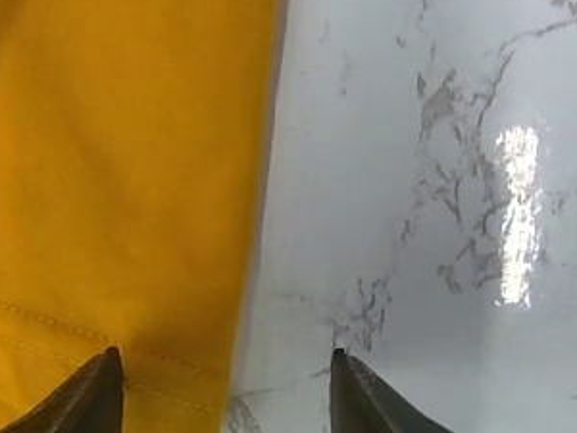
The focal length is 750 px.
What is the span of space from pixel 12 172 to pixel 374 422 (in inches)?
3.66

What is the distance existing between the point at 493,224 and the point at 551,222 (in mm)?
11

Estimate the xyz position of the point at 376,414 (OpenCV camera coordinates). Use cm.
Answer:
(1.3, 2.9, 10.9)

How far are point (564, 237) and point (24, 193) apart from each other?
108 mm

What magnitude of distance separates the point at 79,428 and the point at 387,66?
8.7cm

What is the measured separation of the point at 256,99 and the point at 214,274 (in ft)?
0.12

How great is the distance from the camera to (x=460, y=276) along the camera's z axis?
15.0 centimetres

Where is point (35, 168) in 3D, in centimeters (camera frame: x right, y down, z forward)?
(-5.2, -1.0, 15.3)

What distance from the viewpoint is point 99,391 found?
0.12 metres

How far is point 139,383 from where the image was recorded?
0.509 feet

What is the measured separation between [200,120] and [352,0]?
37 millimetres

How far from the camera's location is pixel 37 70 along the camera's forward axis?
15.0 cm

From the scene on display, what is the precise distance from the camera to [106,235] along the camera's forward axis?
154mm

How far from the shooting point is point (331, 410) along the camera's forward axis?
153 mm

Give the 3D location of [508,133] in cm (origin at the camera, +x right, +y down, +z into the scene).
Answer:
(4.1, -1.5, 14.5)

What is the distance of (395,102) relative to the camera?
0.15 m

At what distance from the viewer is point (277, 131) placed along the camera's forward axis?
151 mm

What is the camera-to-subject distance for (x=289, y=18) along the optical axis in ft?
0.48
